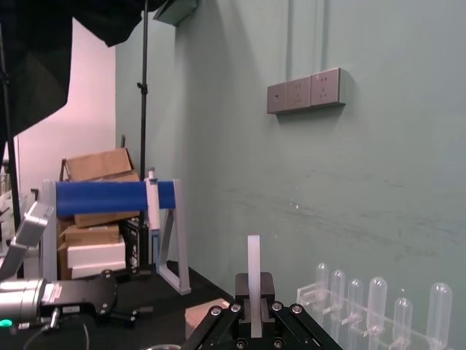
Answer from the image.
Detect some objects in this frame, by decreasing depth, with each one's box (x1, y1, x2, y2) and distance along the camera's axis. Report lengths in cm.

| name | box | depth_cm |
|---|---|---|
| cardboard box | [60, 149, 140, 228] | 178.7 |
| cardboard box | [60, 225, 119, 246] | 165.1 |
| white box | [71, 260, 126, 279] | 163.0 |
| black light stand | [138, 0, 149, 267] | 162.5 |
| white box | [68, 238, 125, 268] | 161.0 |
| blue and white stand | [40, 171, 191, 295] | 70.3 |
| cardboard box | [185, 299, 229, 339] | 51.4 |
| clear test tube | [316, 262, 329, 302] | 32.5 |
| clear test tube | [329, 270, 345, 343] | 30.4 |
| clear test tube rack | [297, 263, 454, 350] | 28.6 |
| clear test tube | [342, 279, 363, 324] | 28.2 |
| clear test tube | [365, 277, 387, 350] | 25.8 |
| clear test tube | [389, 298, 413, 350] | 24.4 |
| clear test tube | [426, 283, 452, 350] | 22.9 |

